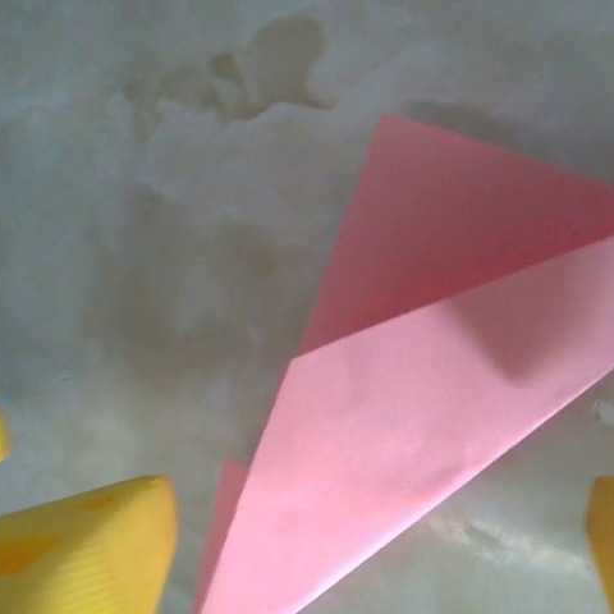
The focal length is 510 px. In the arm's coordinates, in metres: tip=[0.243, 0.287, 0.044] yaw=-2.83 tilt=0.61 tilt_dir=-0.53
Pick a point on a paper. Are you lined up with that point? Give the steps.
Paper: at (421, 374)
Going straight down, the gripper lands at: (423, 468)
Offset right in the image ≈ 0.002 m
Offset up in the image ≈ 0.022 m
Image right, in the arm's axes = (cos(yaw), sin(yaw)) = (cos(-2.83), sin(-2.83)) = (-0.952, -0.307)
Image up, in the arm's axes = (-sin(yaw), cos(yaw)) = (0.307, -0.952)
Move = offset right × image right + offset up × image up = 0.002 × (-0.952, -0.307) + 0.022 × (0.307, -0.952) = (0.005, -0.022) m
New position = tip + move = (0.243, 0.287) + (0.005, -0.022) = (0.248, 0.265) m
Distance to move = √(0.005² + (-0.022)²) = 0.023 m
Lined up (within 0.02 m)? 0.023 ≥ 0.02, so no
